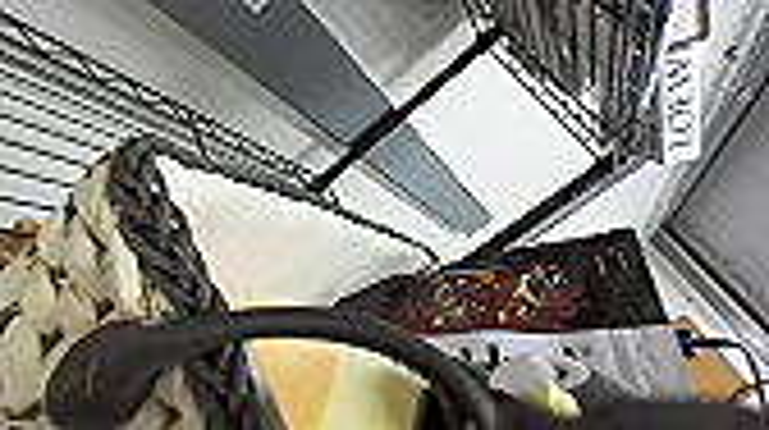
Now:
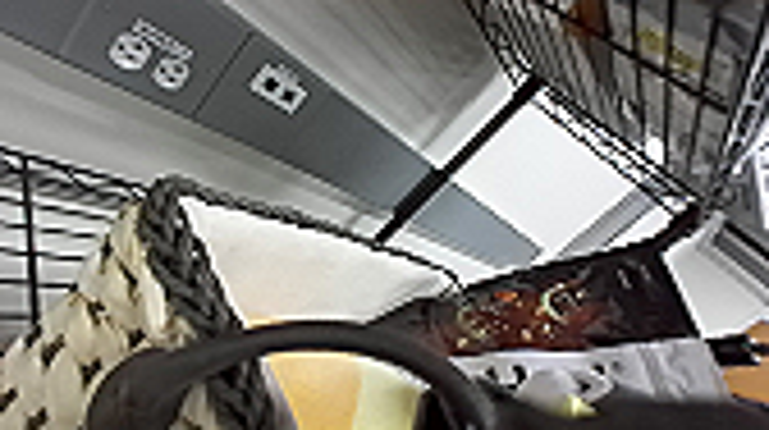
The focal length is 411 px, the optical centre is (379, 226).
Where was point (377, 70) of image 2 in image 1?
out of view
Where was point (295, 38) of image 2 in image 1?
out of view
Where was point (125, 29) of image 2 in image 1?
out of view
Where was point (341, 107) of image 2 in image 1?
[305, 22]
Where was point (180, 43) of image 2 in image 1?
out of view
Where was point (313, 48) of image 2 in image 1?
out of view
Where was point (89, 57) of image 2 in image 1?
out of view
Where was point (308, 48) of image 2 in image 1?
out of view
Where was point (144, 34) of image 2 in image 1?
out of view
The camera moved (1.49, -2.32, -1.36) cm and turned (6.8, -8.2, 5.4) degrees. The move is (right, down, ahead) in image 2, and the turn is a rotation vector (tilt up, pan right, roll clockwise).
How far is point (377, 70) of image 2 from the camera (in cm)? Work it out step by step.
Same point in image 1: out of view, so can't triangulate
Depth ≈ 61.1 cm
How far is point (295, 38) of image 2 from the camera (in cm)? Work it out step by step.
Same point in image 1: out of view, so can't triangulate
Depth ≈ 50.9 cm
